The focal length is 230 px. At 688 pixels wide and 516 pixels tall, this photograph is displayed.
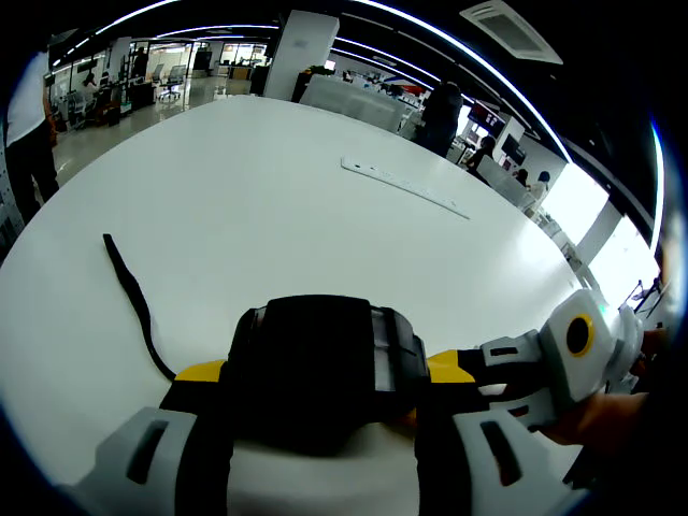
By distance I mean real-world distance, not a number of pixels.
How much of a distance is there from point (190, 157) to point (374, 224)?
27.9cm

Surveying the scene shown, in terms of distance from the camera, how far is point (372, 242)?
245 millimetres

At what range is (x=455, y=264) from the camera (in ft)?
0.90

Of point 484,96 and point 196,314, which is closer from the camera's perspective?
point 196,314

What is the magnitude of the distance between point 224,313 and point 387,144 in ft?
2.25

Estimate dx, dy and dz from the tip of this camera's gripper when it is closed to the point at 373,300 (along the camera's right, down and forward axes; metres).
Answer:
(0.029, -0.026, 0.074)

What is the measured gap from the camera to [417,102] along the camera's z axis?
4220mm

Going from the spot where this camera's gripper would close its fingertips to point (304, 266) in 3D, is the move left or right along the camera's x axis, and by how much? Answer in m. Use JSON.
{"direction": "left", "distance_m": 0.029}

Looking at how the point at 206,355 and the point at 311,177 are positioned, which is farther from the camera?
the point at 311,177

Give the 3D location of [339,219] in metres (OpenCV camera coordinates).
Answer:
(0.005, -0.048, 0.254)

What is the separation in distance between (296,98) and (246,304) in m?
4.78

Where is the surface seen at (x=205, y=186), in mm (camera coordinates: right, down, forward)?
(-149, -88, 222)

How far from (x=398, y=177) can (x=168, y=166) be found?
1.344ft

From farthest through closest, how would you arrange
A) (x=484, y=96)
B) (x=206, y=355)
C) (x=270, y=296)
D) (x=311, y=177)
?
(x=484, y=96), (x=311, y=177), (x=270, y=296), (x=206, y=355)

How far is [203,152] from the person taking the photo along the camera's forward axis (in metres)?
0.28

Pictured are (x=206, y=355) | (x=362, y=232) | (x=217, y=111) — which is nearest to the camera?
(x=206, y=355)

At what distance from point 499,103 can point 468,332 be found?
23.290 feet

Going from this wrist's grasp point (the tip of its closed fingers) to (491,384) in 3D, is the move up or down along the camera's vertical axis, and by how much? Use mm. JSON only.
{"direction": "down", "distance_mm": 36}

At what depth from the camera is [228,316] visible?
139 mm

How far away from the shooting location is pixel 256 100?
0.64 meters

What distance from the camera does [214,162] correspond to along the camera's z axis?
262mm

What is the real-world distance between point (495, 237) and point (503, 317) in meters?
0.27

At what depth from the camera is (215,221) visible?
0.628ft

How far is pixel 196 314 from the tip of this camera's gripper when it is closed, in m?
0.10

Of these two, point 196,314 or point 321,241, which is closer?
point 196,314

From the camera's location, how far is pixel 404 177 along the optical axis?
0.44 m

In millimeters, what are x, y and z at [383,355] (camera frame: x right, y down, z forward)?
(16, 31, 71)
